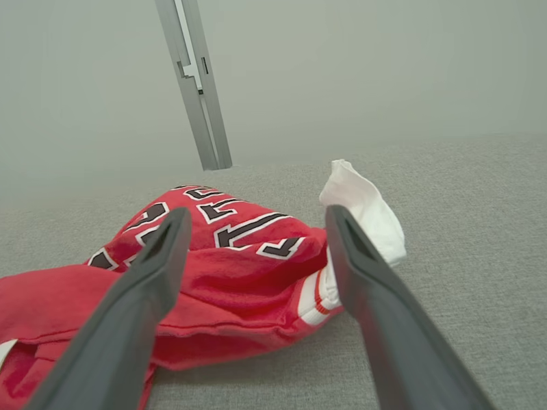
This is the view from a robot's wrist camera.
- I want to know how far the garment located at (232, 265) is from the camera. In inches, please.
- roughly 7.8 in
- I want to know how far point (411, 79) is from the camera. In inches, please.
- roughly 28.2 in
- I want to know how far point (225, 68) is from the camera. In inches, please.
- roughly 27.8 in
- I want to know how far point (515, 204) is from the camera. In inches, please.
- roughly 13.0 in
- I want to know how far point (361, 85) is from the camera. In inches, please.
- roughly 28.5 in
